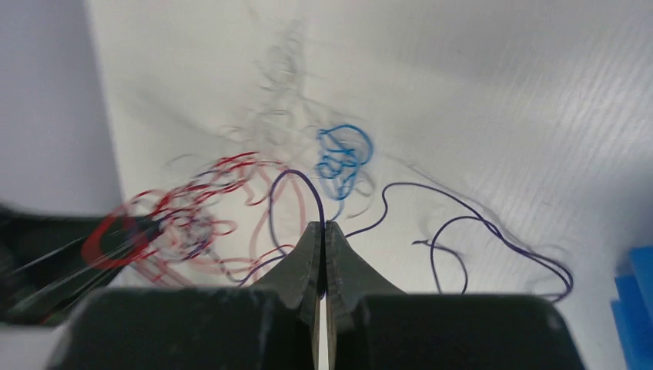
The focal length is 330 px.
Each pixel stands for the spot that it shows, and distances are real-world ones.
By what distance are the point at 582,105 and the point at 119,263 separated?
30.9cm

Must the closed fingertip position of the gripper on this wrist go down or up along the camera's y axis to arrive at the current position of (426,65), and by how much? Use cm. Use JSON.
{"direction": "up", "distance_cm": 9.6}

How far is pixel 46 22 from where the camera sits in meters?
0.416

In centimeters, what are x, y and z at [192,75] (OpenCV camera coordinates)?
(-13.9, -11.5, 34.9)

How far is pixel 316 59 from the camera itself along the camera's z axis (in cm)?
26.0

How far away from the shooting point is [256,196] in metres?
0.362

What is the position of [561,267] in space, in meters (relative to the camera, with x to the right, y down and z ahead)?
(0.163, 0.058, 0.223)

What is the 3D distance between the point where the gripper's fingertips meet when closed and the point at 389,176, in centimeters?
13.2

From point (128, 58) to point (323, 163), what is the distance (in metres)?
0.290

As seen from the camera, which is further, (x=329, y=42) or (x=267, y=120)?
(x=267, y=120)

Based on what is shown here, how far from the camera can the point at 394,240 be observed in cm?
28.8

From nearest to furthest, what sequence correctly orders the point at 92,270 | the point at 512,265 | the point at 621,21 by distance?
the point at 621,21
the point at 92,270
the point at 512,265

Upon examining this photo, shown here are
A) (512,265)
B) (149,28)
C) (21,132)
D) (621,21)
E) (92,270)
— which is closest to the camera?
(621,21)

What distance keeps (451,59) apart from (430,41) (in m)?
0.018

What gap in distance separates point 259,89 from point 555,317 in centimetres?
30.2

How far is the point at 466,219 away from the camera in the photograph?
24.6 cm

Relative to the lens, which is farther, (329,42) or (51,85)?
(51,85)

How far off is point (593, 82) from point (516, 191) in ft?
0.248

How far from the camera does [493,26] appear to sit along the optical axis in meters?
0.194

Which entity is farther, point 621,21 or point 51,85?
point 51,85

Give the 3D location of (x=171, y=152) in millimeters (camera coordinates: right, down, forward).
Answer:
(-194, -40, 419)

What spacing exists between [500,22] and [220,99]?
0.837 ft

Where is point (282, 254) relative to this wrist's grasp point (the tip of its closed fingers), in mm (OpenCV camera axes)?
(-47, 62, 226)

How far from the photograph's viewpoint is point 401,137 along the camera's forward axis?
24.9 centimetres

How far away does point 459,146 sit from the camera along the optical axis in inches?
9.02

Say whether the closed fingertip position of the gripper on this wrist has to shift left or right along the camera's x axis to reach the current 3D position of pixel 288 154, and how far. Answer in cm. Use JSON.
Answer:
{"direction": "left", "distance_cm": 3.3}

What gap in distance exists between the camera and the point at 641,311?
167 mm
